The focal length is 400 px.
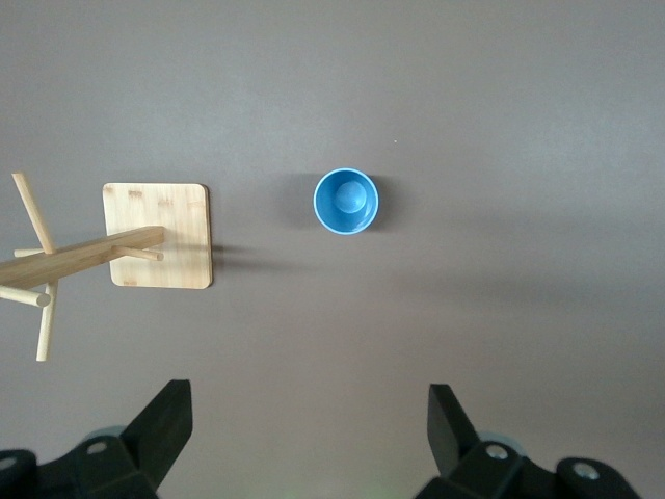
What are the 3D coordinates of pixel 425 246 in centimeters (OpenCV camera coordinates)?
(13.2, -1.0, 59.1)

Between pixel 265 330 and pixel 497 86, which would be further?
pixel 265 330

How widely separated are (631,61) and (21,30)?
2.764ft

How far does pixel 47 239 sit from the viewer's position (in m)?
0.389

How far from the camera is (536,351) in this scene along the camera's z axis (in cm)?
60.9

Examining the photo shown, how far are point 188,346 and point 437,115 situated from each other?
0.520m

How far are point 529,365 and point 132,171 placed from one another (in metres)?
0.672

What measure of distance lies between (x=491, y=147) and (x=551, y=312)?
0.260 m

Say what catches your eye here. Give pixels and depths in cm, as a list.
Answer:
- cup (347, 201): 58.4 cm
- brown table (520, 156): 55.7 cm
- wooden rack (158, 234): 58.2 cm

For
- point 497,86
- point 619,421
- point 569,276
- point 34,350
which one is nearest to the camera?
point 497,86

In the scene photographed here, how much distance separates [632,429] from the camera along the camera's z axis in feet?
2.041

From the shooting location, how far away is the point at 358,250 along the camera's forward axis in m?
0.600

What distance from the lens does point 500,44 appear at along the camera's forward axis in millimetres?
531

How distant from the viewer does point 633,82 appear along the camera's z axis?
0.528 metres

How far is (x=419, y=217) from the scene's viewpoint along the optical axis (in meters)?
0.584

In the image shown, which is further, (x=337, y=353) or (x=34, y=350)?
(x=34, y=350)

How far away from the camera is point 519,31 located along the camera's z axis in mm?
527

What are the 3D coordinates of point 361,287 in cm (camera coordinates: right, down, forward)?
(3.8, 5.1, 61.1)
